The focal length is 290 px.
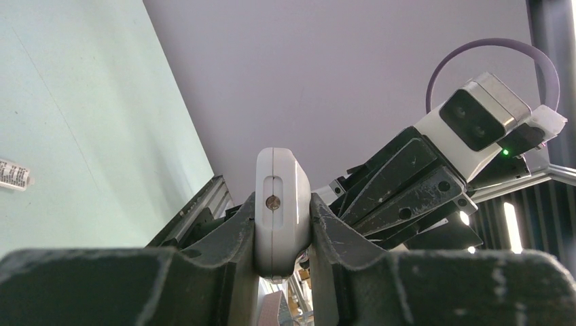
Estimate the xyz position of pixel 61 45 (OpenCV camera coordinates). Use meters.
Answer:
(-0.288, -0.149, 0.364)

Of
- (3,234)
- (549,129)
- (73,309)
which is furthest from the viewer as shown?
(3,234)

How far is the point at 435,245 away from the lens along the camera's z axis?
36.49 inches

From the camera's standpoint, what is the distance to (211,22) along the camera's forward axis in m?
0.746

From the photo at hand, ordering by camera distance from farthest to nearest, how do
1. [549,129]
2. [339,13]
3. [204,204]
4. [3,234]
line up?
[339,13]
[204,204]
[3,234]
[549,129]

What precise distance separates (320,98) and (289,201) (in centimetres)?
71.5

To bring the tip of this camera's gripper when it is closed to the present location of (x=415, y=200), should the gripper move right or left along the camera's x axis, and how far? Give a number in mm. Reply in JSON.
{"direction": "right", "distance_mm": 92}

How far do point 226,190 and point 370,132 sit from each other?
435mm

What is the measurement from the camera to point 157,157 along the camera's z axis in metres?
0.512

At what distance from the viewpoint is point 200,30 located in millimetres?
749

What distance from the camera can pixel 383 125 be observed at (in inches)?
31.64

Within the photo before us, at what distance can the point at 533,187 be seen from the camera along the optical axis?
7.797ft

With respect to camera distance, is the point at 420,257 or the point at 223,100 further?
the point at 223,100

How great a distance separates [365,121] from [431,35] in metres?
0.275

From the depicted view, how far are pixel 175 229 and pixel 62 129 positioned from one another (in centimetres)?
23.2

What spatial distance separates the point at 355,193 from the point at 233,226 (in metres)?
0.165

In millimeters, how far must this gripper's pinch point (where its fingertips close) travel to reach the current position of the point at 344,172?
699

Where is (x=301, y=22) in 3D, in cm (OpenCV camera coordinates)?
(3.0, -36.2, 74.9)

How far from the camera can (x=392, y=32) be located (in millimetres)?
752

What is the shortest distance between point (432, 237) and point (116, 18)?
1019 mm

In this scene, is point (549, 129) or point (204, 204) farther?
point (204, 204)

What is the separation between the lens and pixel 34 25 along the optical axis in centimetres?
33.1

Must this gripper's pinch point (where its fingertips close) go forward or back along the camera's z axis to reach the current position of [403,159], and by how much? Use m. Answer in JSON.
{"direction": "forward", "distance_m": 0.067}

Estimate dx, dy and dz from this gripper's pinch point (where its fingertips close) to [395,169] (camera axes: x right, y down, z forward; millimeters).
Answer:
(80, -14, 68)

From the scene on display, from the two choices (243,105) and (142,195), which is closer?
(142,195)

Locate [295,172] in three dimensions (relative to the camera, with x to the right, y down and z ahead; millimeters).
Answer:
(2, 3, 107)

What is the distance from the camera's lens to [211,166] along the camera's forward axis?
2.700 feet
